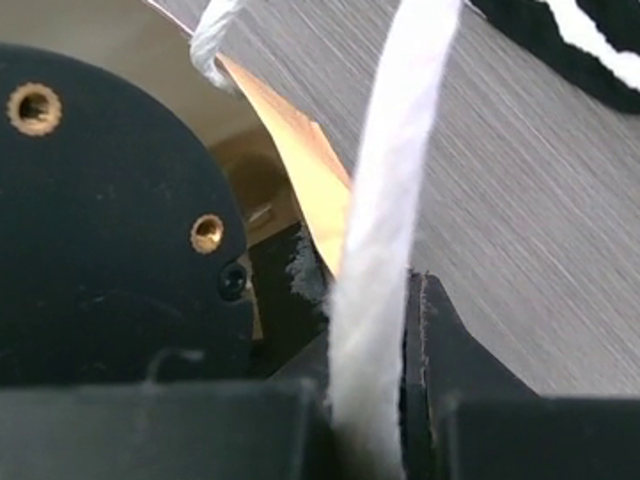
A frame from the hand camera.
In terms of distance from the camera, by what margin does the spot at pixel (522, 11) exceed the spot at pixel (438, 362)? In metres, please. No need to be exact.
0.35
distance from camera to the spot at pixel (608, 4)? In metres, please. No need to be exact.
0.40
the spot at pixel (529, 263) further than 0.73 m from cam
Return a boolean.
false
What's the depth of the spot at pixel (515, 240) in this frame? In metres, please. No need to be exact.
0.43
